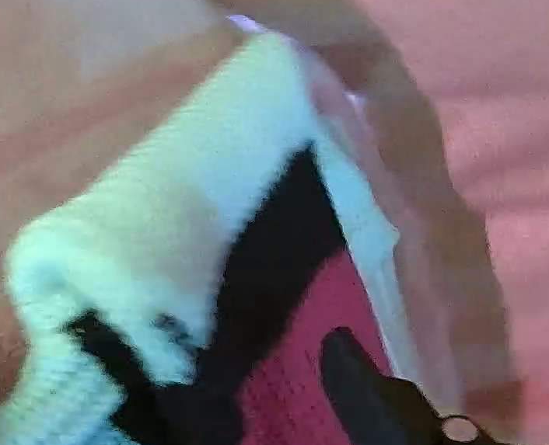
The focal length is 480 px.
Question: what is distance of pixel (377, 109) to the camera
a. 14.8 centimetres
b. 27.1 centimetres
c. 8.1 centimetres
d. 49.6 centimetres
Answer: b

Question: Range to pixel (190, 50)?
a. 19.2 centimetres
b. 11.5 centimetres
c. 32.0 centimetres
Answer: a

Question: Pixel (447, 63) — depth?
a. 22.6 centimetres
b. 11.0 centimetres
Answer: a

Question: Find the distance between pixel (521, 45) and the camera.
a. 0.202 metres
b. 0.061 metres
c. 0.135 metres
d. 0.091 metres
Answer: a

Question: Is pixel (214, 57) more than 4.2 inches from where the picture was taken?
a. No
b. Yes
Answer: b

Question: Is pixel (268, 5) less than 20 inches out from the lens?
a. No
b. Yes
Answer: b

